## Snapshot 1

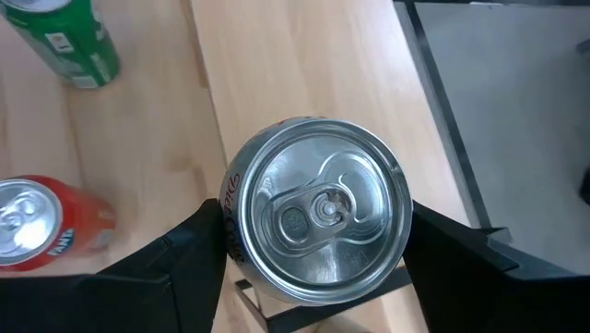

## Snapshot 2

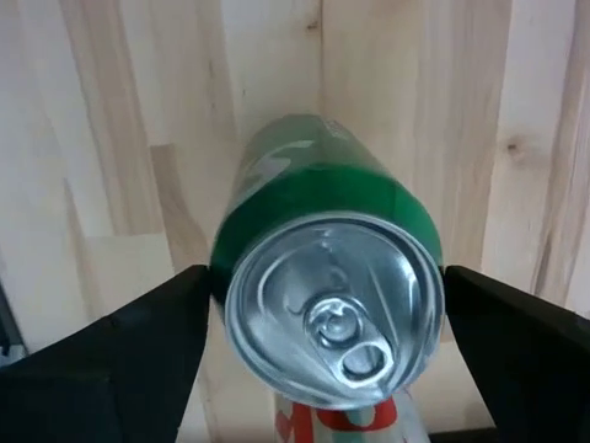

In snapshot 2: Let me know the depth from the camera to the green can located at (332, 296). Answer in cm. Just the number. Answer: 9.0
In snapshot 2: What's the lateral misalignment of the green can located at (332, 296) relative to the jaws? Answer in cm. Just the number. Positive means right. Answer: -0.3
